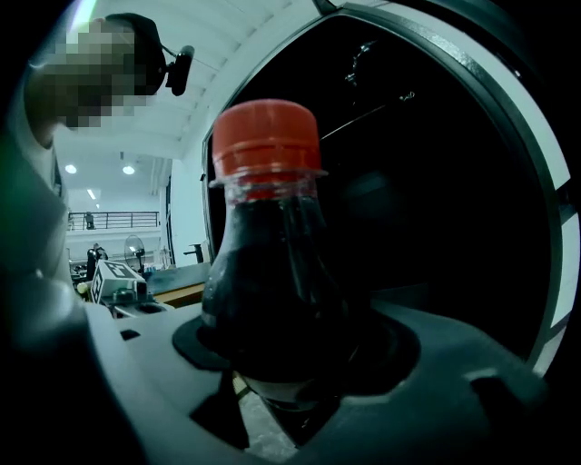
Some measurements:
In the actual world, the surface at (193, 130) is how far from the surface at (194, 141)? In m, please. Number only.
0.28

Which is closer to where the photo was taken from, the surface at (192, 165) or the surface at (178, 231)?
surface at (192, 165)

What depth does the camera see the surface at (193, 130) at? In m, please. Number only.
1.54

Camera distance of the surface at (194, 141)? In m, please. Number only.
1.50

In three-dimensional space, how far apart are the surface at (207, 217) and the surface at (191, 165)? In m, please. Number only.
1.98

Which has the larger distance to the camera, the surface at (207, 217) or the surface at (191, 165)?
surface at (191, 165)

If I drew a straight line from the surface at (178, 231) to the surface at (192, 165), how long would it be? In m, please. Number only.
1.20

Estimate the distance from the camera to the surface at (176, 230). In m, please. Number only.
2.09

